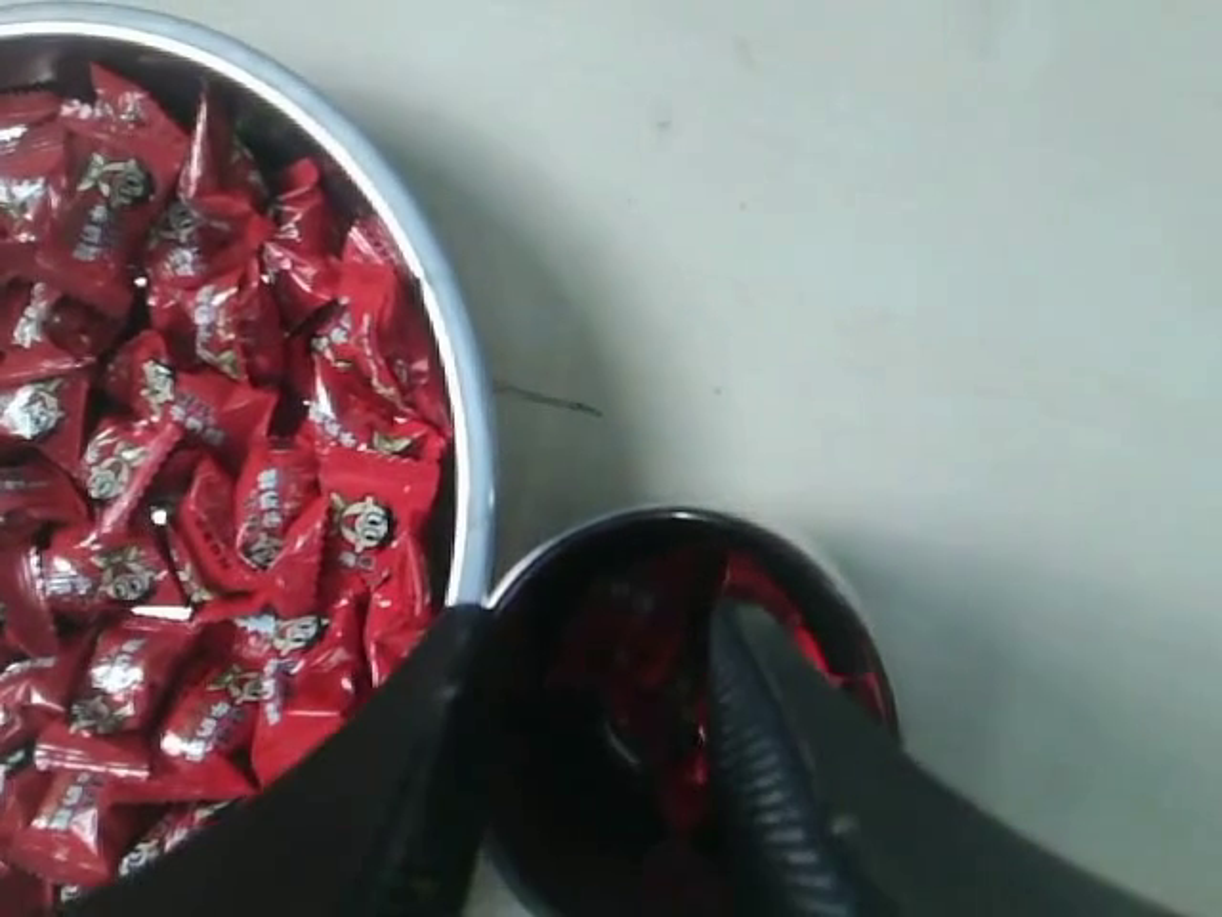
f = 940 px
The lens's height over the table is 22 centimetres.
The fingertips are 10 centimetres off the table.
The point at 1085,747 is 0 centimetres above the table.
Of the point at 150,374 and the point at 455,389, the point at 455,389 is higher.
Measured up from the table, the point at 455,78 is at 0 centimetres.
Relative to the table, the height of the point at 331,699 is 2 centimetres.
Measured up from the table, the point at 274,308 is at 2 centimetres.
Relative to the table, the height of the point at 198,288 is 2 centimetres.
